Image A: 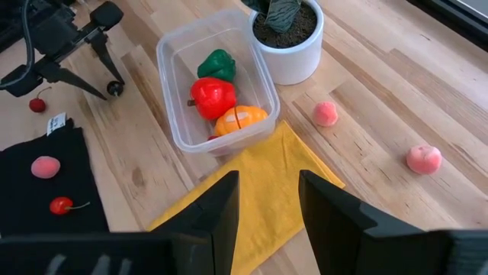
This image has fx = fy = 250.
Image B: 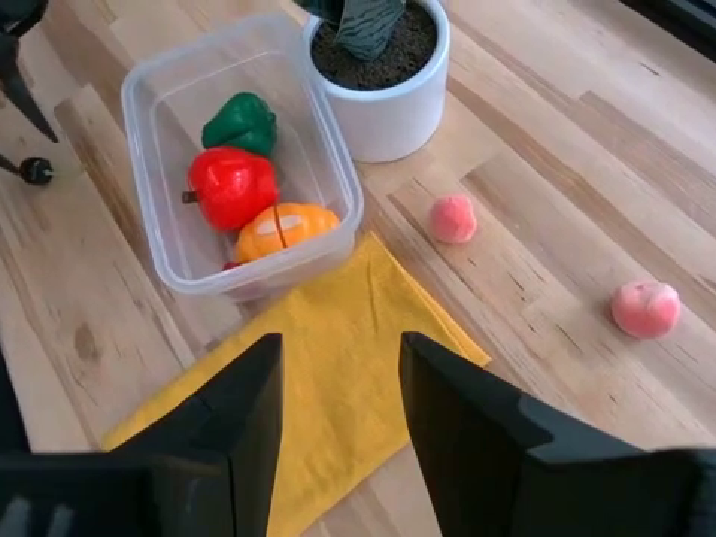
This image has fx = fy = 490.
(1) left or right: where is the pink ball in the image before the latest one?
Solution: left
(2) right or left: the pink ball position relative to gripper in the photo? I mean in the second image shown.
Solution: right
